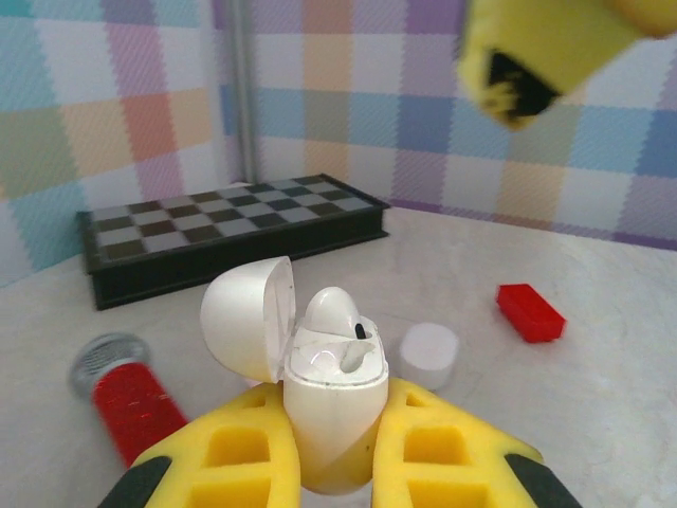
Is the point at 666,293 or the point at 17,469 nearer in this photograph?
the point at 17,469

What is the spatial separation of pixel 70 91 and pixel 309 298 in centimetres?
37.9

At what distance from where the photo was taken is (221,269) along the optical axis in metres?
0.453

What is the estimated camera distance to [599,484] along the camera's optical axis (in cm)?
24.3

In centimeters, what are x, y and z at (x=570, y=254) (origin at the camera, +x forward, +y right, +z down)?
(51.8, 29.9, -0.1)

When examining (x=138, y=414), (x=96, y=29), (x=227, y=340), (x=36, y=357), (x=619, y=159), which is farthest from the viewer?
(x=619, y=159)

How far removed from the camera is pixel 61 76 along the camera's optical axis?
1.559ft

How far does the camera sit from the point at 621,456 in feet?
0.853

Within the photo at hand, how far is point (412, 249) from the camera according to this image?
525 mm

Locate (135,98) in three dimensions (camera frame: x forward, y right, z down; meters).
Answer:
(0.574, -0.274, -0.218)

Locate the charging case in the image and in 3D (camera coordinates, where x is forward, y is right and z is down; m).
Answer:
(336, 414), at (0.070, 0.001, 0.027)

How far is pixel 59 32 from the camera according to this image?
466 mm

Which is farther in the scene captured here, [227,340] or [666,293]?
[666,293]

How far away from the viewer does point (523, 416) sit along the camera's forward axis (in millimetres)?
288

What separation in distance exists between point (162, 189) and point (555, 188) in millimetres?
609

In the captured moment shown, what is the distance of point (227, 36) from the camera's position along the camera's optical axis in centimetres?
71.2

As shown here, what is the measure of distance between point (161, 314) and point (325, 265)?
0.186m

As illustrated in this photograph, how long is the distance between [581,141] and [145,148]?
634 mm
